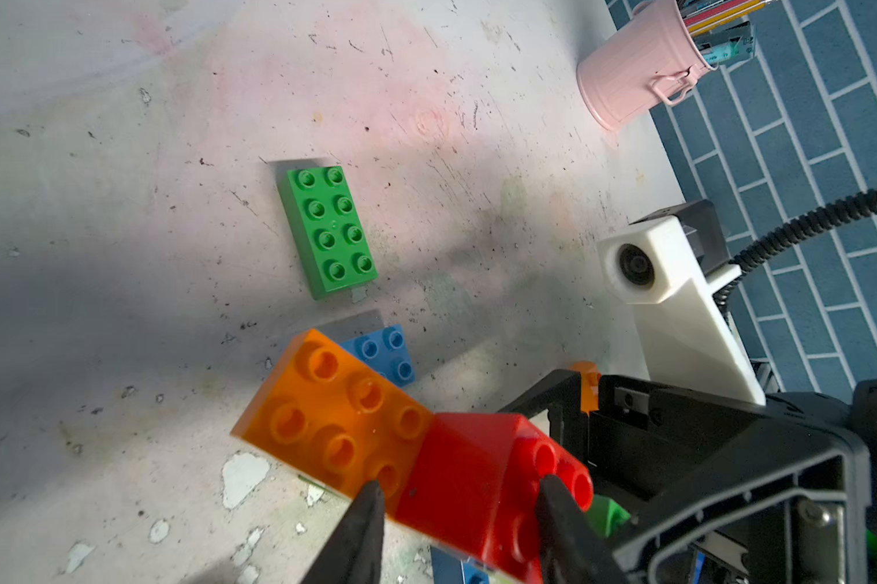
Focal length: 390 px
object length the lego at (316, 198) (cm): 6.3
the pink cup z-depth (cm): 40.7
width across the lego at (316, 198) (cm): 3.4
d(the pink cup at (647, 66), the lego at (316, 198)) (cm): 37.7
